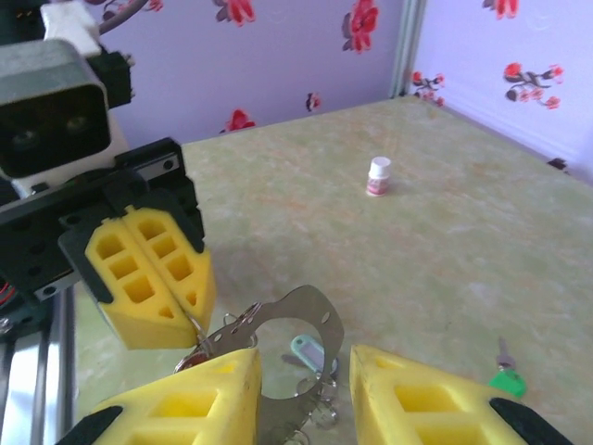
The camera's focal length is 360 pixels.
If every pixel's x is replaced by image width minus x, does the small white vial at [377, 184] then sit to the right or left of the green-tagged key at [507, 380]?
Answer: right
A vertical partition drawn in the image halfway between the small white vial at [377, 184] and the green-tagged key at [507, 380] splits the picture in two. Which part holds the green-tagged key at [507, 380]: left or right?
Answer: right
